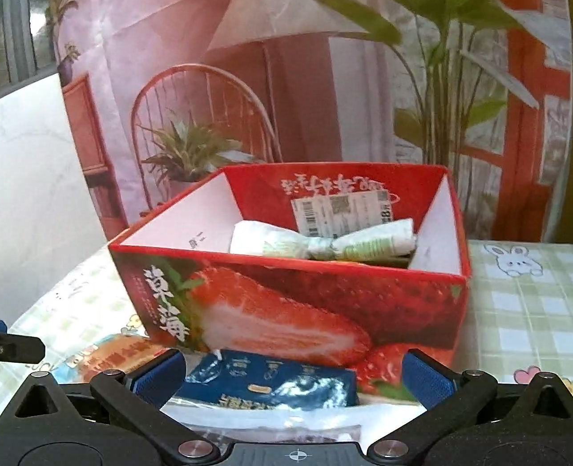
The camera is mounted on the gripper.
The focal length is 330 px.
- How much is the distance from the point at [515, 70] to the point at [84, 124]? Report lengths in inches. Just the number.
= 42
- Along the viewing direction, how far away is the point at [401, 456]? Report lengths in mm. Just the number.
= 49
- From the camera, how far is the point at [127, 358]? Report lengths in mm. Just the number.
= 263
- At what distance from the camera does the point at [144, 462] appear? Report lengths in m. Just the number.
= 0.05
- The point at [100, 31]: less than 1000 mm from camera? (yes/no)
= yes
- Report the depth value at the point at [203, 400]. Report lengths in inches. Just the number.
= 10
